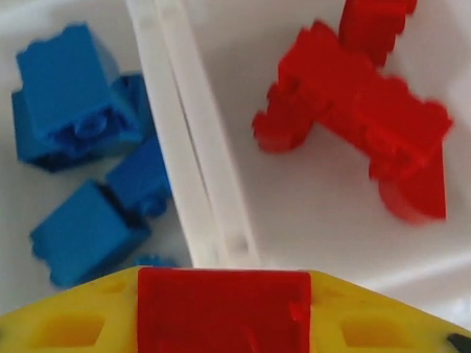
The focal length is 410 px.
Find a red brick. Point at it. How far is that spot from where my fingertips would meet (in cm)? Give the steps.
Where the fingertips would meet: pixel (223, 292), depth ≈ 9.3 cm
Red brick: pixel (224, 324), depth ≈ 6.7 cm
Forward = object depth − fingertip depth = 6.7 − 9.3 = -2.6 cm
Right of the fingertips ≈ 0.0 cm
Down from the fingertips ≈ -0.5 cm
Total distance = √(forward² + right² + down²) = √((-2.6)² + 0.0² + (-0.5)²) = 2.6 cm
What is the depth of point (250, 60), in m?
0.229
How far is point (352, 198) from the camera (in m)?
0.200
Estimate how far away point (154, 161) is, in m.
0.188
